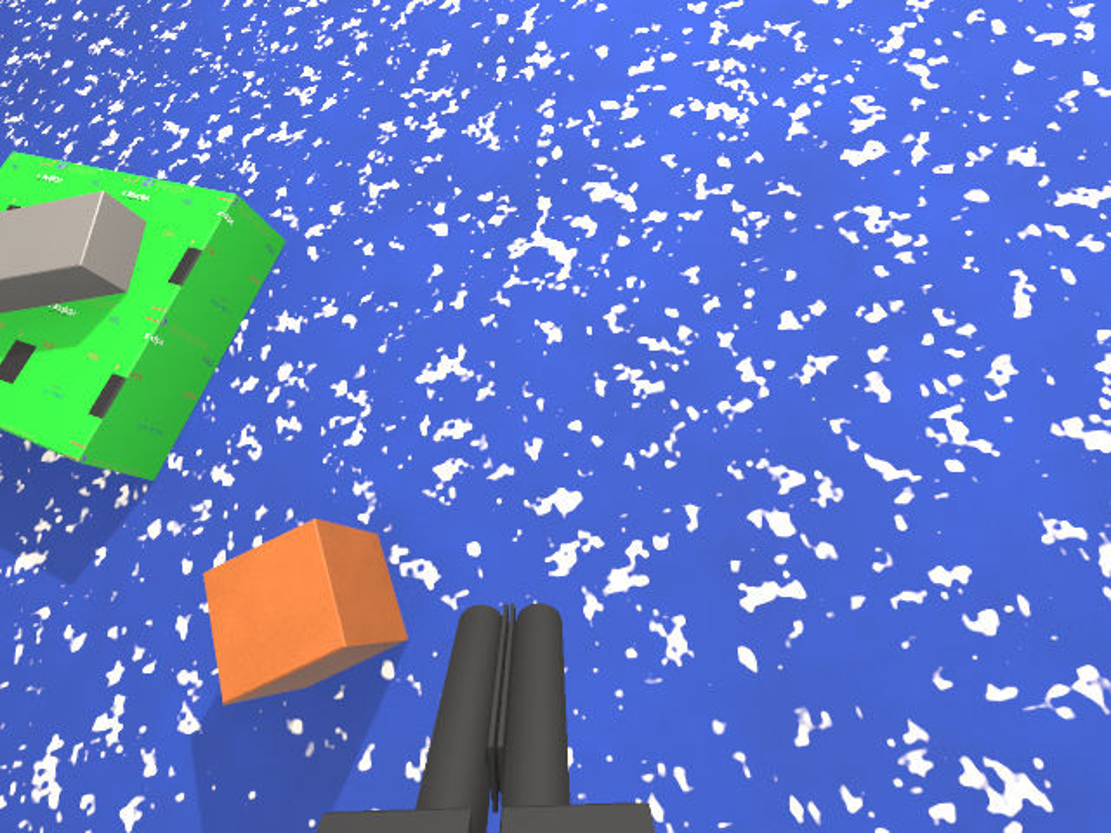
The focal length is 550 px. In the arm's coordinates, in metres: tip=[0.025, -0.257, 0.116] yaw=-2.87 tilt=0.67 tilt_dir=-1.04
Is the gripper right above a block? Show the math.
Block: pixel (66, 250)
Spot straight below the gripper: (557, 623)
Offset right in the picture ≈ -0.176 m
Offset up in the picture ≈ 0.137 m
Picture right, in the arm's axes = (cos(yaw), sin(yaw)) = (cos(-2.87), sin(-2.87)) = (-0.963, -0.268)
Picture up, in the arm's axes = (-sin(yaw), cos(yaw)) = (0.268, -0.963)
Move = offset right × picture right + offset up × picture up = -0.176 × (-0.963, -0.268) + 0.137 × (0.268, -0.963) = (0.206, -0.085) m
Target = tip + move = (0.025, -0.257) + (0.206, -0.085) = (0.231, -0.342) m
Distance to move = √(0.206² + (-0.085)²) = 0.223 m
Lined up (within 0.02 m)? 0.223 ≥ 0.02, so no
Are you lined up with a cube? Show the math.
Cube: pixel (301, 609)
Spot straight below the gripper: (557, 623)
Offset right in the picture ≈ -0.067 m
Offset up in the picture ≈ 0.006 m
Picture right, in the arm's axes = (cos(yaw), sin(yaw)) = (cos(-2.87), sin(-2.87)) = (-0.963, -0.268)
Picture up, in the arm's axes = (-sin(yaw), cos(yaw)) = (0.268, -0.963)
Move = offset right × picture right + offset up × picture up = -0.067 × (-0.963, -0.268) + 0.006 × (0.268, -0.963) = (0.066, 0.012) m
Target = tip + move = (0.025, -0.257) + (0.066, 0.012) = (0.091, -0.245) m
Distance to move = √(0.066² + 0.012²) = 0.067 m
Lined up (within 0.02 m)? 0.067 ≥ 0.02, so no
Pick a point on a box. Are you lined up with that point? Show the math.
Box: pixel (138, 339)
Spot straight below the gripper: (557, 623)
Offset right in the picture ≈ -0.156 m
Offset up in the picture ≈ 0.108 m
Picture right, in the arm's axes = (cos(yaw), sin(yaw)) = (cos(-2.87), sin(-2.87)) = (-0.963, -0.268)
Picture up, in the arm's axes = (-sin(yaw), cos(yaw)) = (0.268, -0.963)
Move = offset right × picture right + offset up × picture up = -0.156 × (-0.963, -0.268) + 0.108 × (0.268, -0.963) = (0.179, -0.062) m
Target = tip + move = (0.025, -0.257) + (0.179, -0.062) = (0.204, -0.319) m
Distance to move = √(0.179² + (-0.062)²) = 0.189 m
Lined up (within 0.02 m)? 0.189 ≥ 0.02, so no
